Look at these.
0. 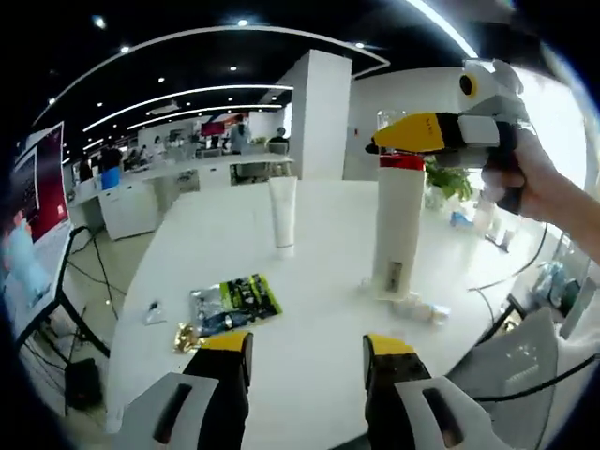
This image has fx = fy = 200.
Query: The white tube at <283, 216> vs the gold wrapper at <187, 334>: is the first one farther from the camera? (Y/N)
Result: Y
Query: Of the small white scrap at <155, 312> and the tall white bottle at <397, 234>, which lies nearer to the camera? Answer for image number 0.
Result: The tall white bottle is closer to the camera.
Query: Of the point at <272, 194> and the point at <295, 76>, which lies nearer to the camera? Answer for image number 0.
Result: The point at <272, 194>, I think.
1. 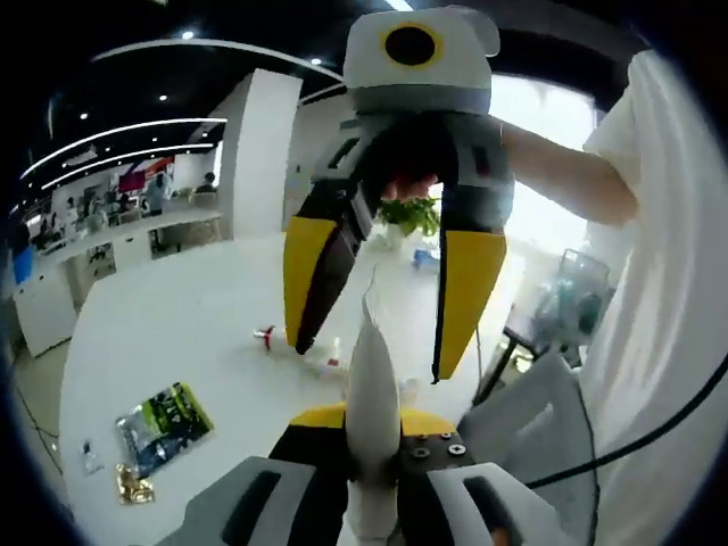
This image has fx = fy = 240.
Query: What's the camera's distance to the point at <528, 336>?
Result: Maybe 103.7 centimeters.
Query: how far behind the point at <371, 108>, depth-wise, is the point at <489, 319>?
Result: Something like 51.6 centimeters.
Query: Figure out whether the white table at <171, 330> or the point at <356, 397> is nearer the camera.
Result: The point at <356, 397> is closest.
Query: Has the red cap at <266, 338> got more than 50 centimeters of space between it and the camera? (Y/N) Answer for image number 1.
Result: N
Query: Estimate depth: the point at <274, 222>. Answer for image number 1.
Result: 265.0 centimeters, roughly.
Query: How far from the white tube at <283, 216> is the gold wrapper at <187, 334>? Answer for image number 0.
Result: Approximately 29.0 centimeters.
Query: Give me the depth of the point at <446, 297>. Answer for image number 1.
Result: Approximately 7.1 centimeters.
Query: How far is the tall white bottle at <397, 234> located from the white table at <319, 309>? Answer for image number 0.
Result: I get 23.0 centimeters.
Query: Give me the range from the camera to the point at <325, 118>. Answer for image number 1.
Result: Estimated at 265.0 centimeters.
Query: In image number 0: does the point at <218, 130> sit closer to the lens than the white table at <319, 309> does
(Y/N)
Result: N
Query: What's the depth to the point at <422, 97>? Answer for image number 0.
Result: Somewhere near 183.5 centimeters.
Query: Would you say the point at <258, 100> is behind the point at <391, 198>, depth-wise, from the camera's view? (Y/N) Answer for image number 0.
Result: Y
